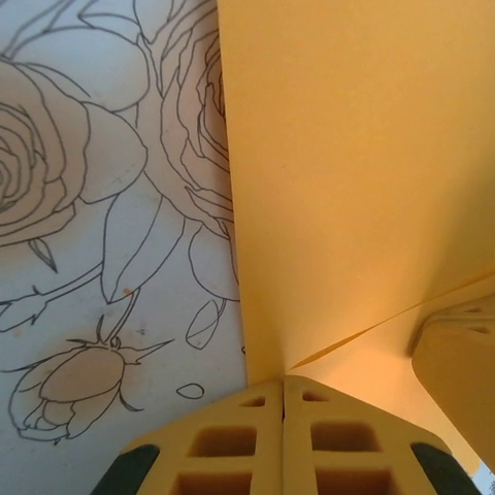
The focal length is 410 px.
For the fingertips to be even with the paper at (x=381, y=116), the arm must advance 2 cm.
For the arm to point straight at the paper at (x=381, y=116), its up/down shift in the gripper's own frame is 6 cm up.
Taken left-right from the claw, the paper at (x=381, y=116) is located 2 cm to the right.
